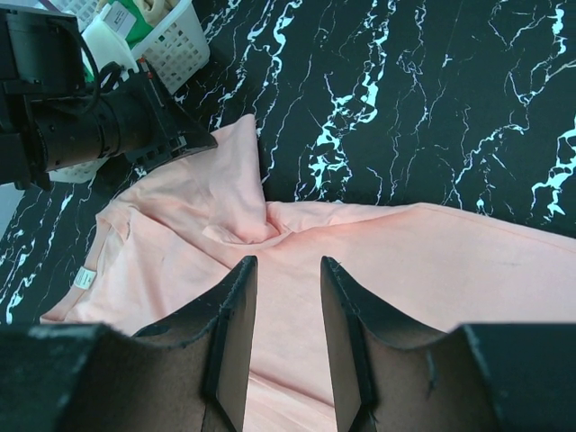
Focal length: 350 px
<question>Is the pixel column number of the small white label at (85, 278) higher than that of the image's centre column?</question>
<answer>No</answer>
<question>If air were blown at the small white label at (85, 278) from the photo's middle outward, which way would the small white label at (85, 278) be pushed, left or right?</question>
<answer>Left</answer>
